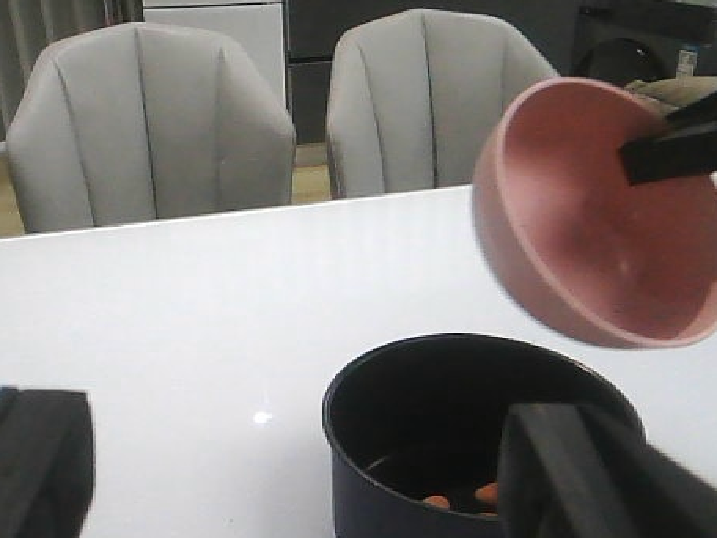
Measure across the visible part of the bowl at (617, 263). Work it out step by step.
Real span ≈ 12.3 cm
Edge pixels: (508, 110), (694, 340)
Apparent span = √((694 − 508)² + (340 − 110)²) = 296 px
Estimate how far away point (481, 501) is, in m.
0.483
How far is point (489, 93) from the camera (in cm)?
146.6
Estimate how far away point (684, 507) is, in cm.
7.9
